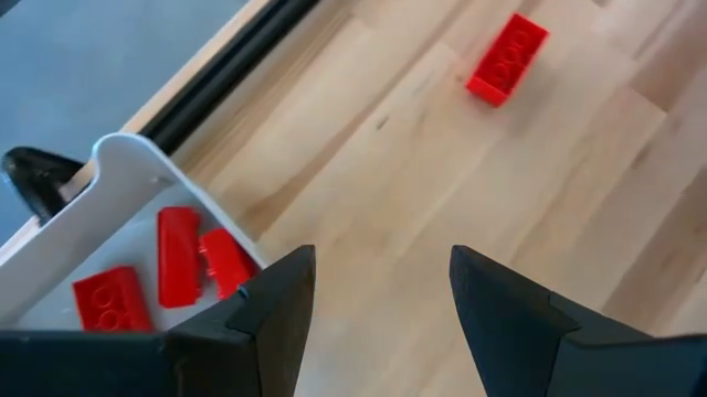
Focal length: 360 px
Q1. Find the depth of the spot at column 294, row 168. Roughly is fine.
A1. 28 cm

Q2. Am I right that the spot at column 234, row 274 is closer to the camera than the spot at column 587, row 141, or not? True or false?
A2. true

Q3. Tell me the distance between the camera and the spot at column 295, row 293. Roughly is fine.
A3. 8 cm

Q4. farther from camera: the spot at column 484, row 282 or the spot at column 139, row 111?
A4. the spot at column 139, row 111

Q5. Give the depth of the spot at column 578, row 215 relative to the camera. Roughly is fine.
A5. 27 cm

